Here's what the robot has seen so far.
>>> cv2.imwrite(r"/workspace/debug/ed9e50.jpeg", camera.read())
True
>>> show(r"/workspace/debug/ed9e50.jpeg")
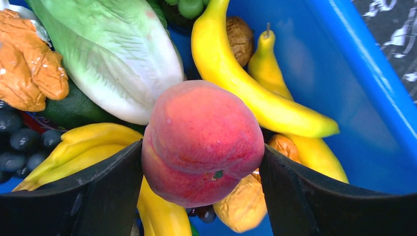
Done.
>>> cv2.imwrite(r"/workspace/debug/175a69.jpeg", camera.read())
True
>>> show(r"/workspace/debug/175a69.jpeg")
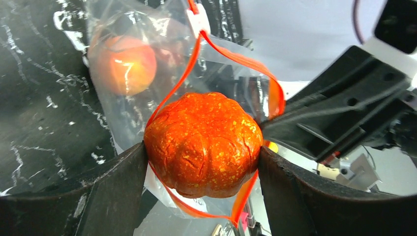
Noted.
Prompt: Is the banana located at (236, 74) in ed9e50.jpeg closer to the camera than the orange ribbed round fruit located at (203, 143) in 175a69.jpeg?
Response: No

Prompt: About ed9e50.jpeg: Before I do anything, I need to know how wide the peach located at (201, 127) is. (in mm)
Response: 72 mm

